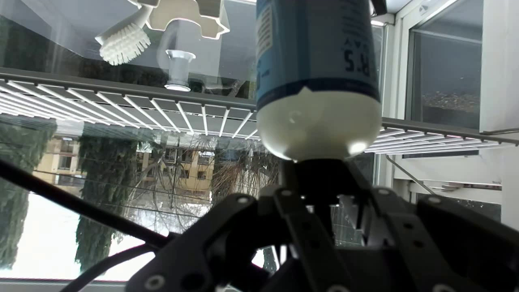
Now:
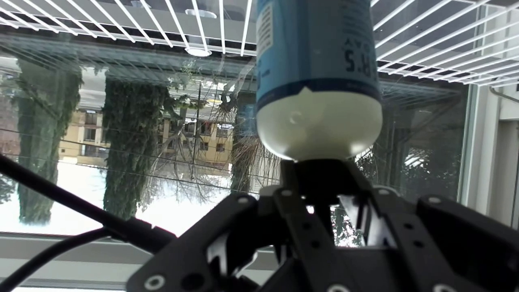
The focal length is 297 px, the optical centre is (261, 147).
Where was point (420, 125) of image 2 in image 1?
hidden
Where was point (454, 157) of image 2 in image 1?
hidden
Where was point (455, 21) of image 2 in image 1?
hidden
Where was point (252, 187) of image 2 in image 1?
hidden
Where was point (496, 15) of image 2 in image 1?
hidden
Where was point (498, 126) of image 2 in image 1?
[393, 182]
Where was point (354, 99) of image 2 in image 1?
moved
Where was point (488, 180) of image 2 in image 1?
hidden
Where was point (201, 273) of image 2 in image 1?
on the gripper
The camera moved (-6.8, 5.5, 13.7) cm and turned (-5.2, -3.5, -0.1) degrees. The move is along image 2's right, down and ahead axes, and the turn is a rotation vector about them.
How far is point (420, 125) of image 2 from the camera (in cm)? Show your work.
Match in image 1: hidden, so can't triangulate
Depth by eye ≈ 53.6 cm
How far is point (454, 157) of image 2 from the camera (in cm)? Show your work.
Match in image 1: hidden, so can't triangulate
Depth by eye ≈ 54.3 cm
